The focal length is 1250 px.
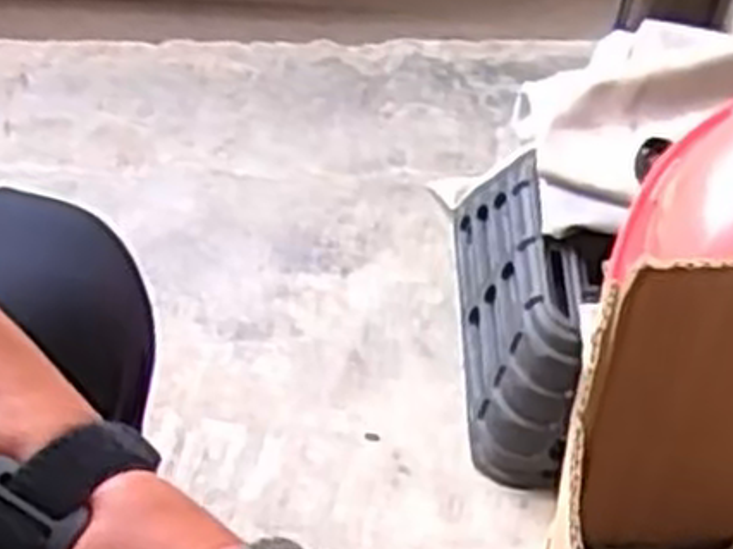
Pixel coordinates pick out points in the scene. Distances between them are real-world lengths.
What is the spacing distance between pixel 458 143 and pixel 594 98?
0.23 meters

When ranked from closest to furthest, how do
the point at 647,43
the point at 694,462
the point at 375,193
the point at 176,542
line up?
the point at 176,542 → the point at 694,462 → the point at 647,43 → the point at 375,193

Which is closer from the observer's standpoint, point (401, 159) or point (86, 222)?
point (86, 222)

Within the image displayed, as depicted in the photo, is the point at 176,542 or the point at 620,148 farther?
the point at 620,148

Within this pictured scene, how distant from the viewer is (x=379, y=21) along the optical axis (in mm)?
1500

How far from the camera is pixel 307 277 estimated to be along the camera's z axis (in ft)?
3.40

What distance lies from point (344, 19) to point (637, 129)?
0.68 metres

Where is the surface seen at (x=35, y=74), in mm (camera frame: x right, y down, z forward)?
(-306, -184, 1169)

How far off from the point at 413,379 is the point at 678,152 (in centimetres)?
27.9

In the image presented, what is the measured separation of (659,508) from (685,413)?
102mm

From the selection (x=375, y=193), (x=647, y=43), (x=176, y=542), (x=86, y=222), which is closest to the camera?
(x=176, y=542)

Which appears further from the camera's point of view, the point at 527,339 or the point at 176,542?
the point at 527,339

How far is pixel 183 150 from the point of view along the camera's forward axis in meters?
1.13

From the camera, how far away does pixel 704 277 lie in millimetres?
561

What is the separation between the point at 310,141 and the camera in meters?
1.13

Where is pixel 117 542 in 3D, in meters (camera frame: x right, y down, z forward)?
(-0.071, 0.077, 0.356)

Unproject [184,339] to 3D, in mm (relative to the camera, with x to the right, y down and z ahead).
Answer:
(-145, 52, 996)

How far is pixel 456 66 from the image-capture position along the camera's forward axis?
3.923ft

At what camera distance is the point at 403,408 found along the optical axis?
3.175 ft

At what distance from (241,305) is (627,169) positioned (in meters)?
0.33

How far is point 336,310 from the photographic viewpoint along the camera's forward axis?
1017 mm

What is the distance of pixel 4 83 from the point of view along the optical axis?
3.820ft

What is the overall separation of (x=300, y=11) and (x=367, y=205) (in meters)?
0.48
